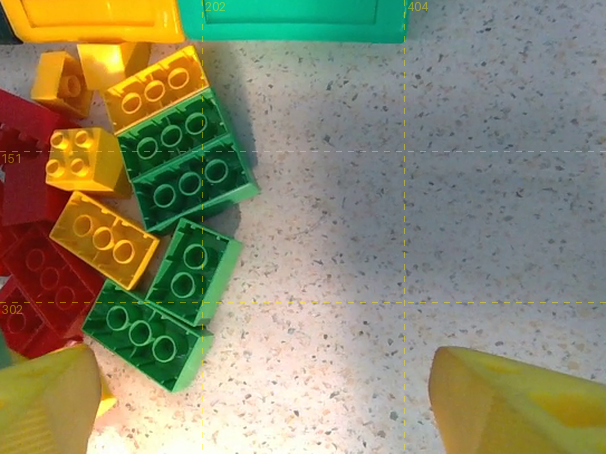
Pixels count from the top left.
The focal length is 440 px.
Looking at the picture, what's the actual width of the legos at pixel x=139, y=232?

~0.031 m.

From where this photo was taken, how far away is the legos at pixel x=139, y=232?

~0.243 m.

